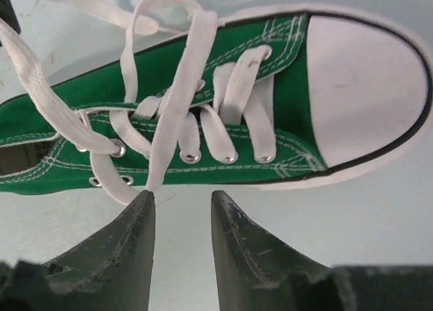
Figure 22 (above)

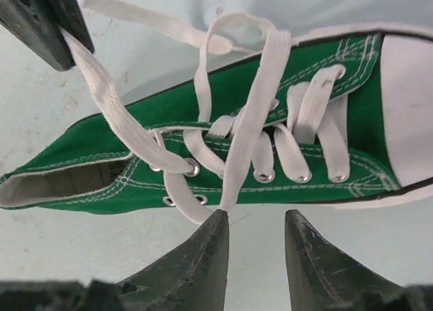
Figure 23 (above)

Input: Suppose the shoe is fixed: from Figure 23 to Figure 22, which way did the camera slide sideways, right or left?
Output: right
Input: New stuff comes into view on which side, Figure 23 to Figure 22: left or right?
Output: right
